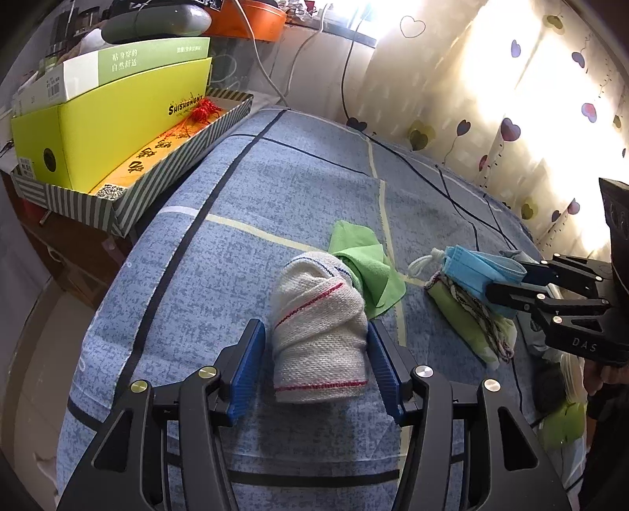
From the image, the width of the rolled white towel is estimated at 44 mm.
The green cloth lies at roughly 144 mm from the camera.
When the striped tray and the masks are compared by distance to the camera, the closer is the striped tray.
